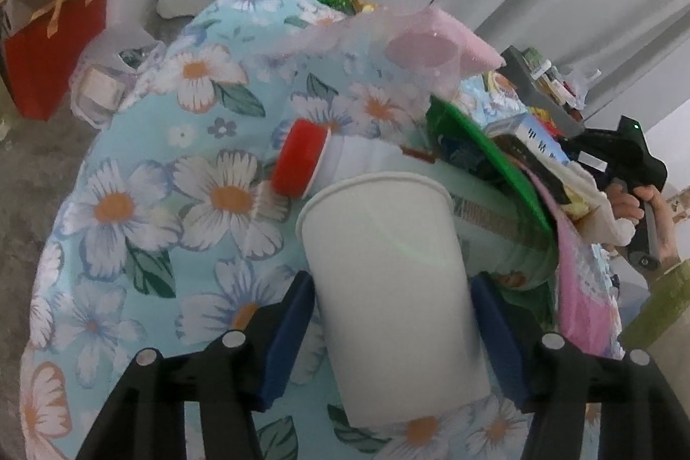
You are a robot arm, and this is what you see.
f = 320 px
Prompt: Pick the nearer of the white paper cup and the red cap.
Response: white paper cup

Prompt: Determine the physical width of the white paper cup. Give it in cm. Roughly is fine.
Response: 6

